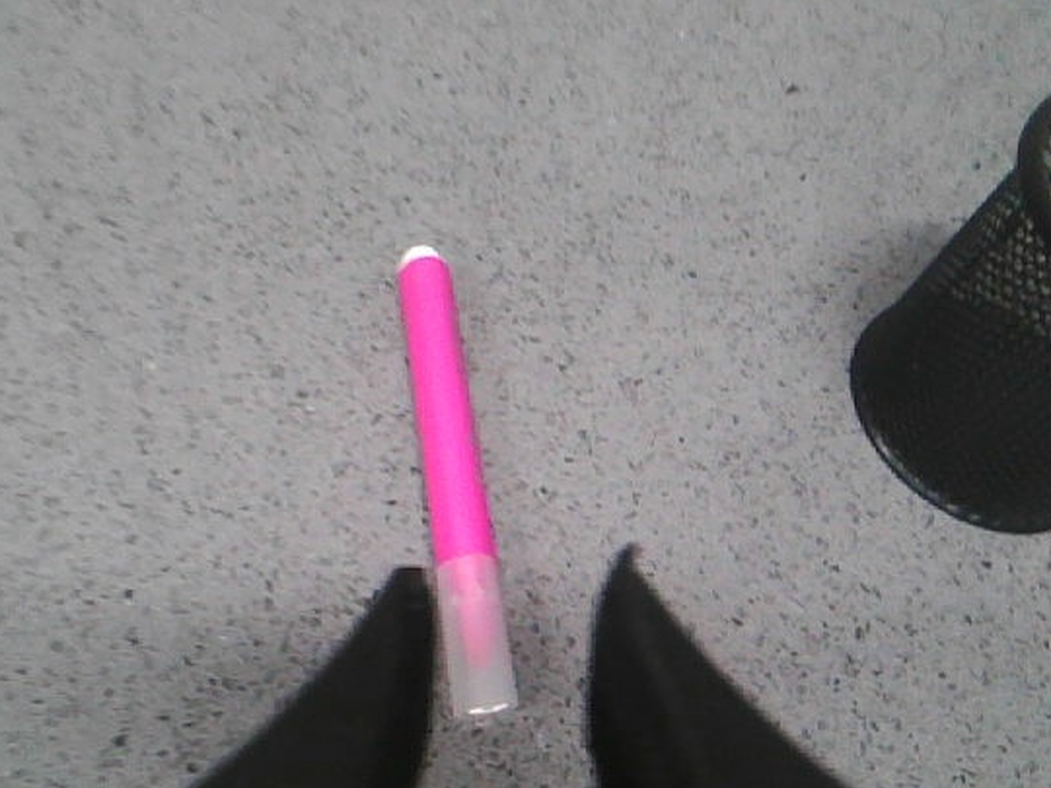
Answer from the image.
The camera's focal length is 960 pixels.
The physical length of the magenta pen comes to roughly 13.2 cm.
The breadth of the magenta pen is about 1.5 cm.
